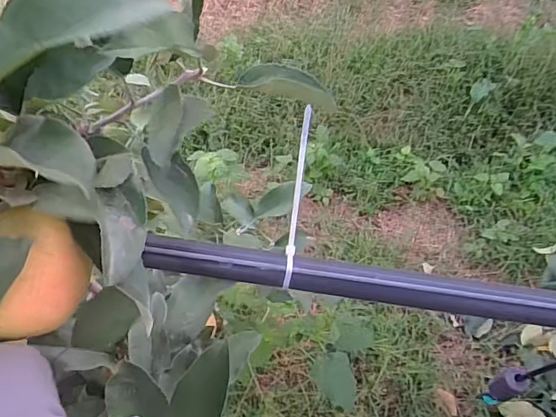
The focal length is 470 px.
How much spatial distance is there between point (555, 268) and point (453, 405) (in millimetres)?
539

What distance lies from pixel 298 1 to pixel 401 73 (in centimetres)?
64.8

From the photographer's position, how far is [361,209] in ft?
4.755

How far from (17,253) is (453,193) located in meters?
1.414

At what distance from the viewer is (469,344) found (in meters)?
1.195

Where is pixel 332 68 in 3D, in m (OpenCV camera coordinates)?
(0.195, -0.505, 1.707)

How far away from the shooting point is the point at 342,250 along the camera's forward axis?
1298 millimetres

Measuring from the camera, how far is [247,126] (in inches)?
65.62

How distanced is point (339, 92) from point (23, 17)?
1556 mm

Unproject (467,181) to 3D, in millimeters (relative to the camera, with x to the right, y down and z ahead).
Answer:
(598, -86, 1489)

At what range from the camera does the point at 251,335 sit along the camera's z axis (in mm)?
554

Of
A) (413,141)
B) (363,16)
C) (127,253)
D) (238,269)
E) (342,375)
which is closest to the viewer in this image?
(127,253)

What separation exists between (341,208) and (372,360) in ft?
1.666

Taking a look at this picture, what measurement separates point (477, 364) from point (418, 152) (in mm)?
711

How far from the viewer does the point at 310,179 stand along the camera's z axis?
1.480m

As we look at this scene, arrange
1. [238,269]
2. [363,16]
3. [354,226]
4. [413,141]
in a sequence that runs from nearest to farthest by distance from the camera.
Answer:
[238,269]
[354,226]
[413,141]
[363,16]

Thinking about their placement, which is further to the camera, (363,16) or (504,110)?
(363,16)

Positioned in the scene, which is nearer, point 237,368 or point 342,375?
point 237,368

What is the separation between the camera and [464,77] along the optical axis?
1698 mm

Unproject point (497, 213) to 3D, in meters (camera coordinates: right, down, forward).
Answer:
(0.652, 0.014, 1.401)

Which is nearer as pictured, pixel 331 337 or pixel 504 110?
pixel 331 337

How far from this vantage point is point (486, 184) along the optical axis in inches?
57.89

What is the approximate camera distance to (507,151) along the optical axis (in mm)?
1540
